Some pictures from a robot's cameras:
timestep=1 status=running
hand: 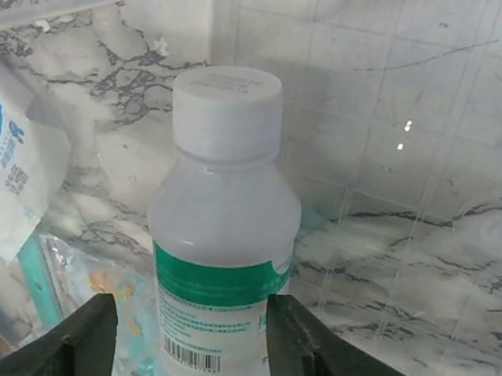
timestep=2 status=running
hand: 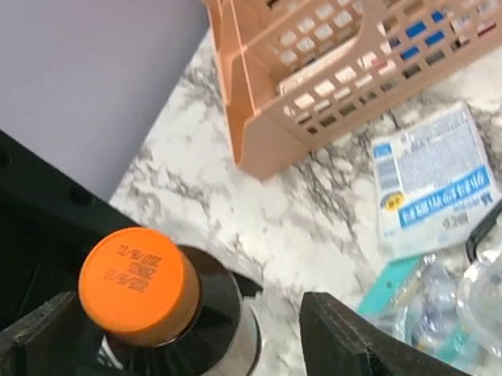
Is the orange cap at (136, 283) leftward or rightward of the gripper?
left

